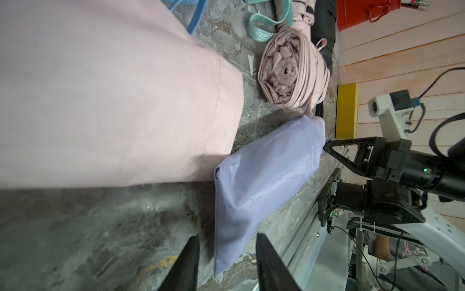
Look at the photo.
Operator: left/right + up/down from the tool axis to the fabric at pixel <121, 99>
Robot: 3.6 centimetres left / 7.7 centimetres up
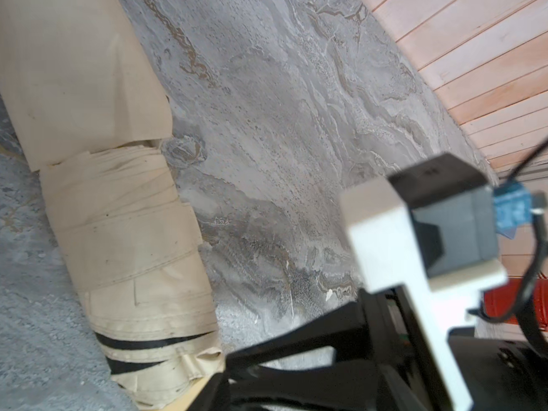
Operator: left/right + up/down from the tool axis to the beige sleeve at pixel <84, 95>
Robot: 10.7 centimetres left / 7.8 centimetres up
